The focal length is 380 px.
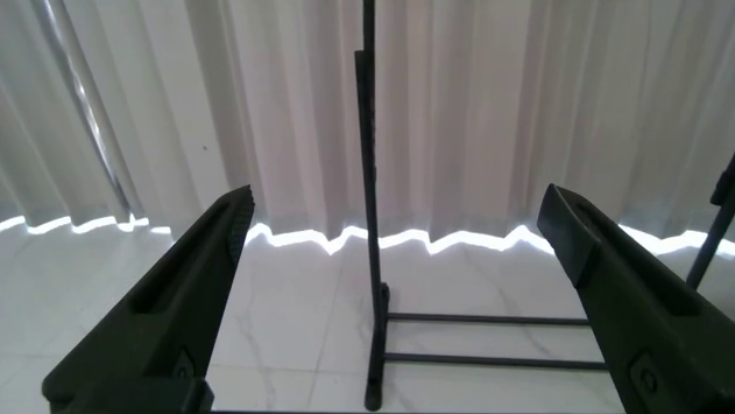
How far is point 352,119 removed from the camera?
1275 millimetres

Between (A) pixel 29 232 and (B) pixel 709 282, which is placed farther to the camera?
(A) pixel 29 232

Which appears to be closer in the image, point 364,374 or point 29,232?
point 364,374

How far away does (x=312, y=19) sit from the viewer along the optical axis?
3.689ft

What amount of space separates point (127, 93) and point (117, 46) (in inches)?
6.14

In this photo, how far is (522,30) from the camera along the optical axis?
111.5cm

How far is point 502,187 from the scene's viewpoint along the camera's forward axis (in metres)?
1.36

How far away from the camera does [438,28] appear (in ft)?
3.74

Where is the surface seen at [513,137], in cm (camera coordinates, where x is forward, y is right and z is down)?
(126.5, 48.5, -23.3)

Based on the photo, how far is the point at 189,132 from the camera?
137.2 centimetres

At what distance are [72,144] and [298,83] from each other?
0.97 meters

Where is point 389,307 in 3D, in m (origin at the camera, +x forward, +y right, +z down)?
(1.144, 0.066, 0.302)

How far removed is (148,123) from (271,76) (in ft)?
1.67

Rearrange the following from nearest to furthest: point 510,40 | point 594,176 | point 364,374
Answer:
point 364,374
point 510,40
point 594,176

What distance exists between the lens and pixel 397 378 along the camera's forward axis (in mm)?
940

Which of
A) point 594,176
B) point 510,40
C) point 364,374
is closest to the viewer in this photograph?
point 364,374

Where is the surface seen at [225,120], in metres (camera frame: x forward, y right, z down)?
(1.353, -0.509, -0.309)

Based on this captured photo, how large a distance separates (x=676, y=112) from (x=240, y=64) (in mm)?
1438

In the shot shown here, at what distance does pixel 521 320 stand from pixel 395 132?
724mm

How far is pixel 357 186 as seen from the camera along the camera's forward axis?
1400mm

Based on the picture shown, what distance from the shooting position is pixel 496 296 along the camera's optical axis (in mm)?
1164

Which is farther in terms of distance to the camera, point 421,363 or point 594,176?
point 594,176

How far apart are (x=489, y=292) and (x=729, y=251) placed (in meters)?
0.85
